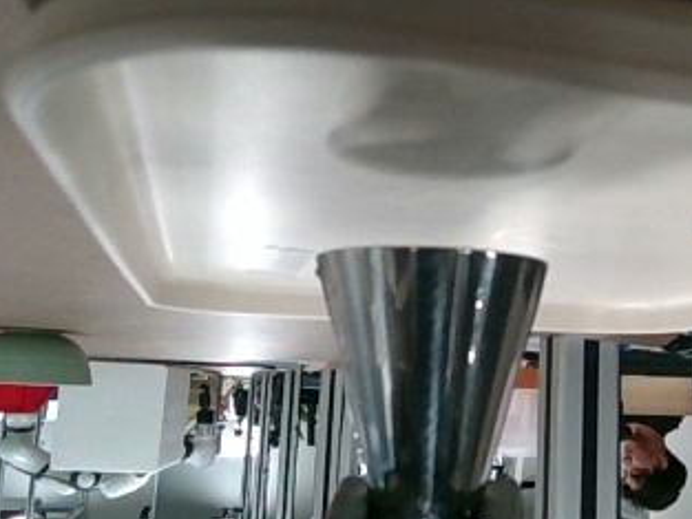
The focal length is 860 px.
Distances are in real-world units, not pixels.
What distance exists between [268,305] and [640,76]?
0.301m

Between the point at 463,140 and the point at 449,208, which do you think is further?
the point at 449,208

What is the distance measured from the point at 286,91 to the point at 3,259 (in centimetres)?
27.3

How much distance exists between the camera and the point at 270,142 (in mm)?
134

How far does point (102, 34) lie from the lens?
0.082 metres

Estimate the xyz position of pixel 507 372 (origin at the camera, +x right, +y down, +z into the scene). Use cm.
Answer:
(2.7, 1.9, 14.1)

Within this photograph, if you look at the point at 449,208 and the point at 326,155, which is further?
the point at 449,208

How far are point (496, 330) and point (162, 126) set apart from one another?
0.196 ft

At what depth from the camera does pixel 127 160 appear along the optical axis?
147mm

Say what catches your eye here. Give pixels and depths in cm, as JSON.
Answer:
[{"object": "tray", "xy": [651, 162], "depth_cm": 13.7}]

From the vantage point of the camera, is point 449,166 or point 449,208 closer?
point 449,166

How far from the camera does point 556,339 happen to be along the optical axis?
1.676ft

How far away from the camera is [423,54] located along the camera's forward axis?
0.076 m

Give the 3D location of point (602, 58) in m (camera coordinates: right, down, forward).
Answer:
(0.025, -0.019, 0.079)

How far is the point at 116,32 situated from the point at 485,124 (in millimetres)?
55

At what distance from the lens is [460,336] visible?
13.5 centimetres

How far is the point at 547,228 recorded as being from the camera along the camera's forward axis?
199 millimetres

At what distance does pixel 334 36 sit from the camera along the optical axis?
0.075m
